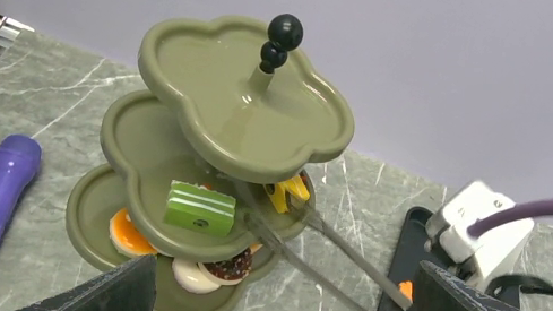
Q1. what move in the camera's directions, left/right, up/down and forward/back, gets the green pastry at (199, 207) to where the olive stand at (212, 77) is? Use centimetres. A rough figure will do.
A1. Right 2 centimetres, then up 12 centimetres, then back 3 centimetres.

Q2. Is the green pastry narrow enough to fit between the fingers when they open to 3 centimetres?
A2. No.

